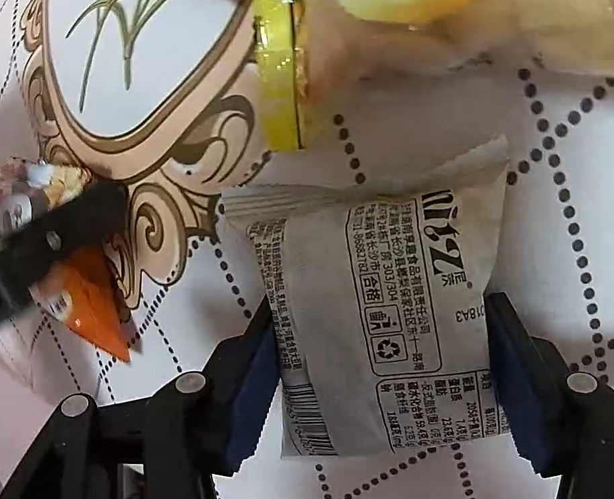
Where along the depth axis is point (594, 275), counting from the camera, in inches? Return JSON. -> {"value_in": 3.2}
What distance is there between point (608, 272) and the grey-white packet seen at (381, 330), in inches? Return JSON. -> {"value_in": 2.2}
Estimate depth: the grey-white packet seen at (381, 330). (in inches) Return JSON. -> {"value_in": 3.6}
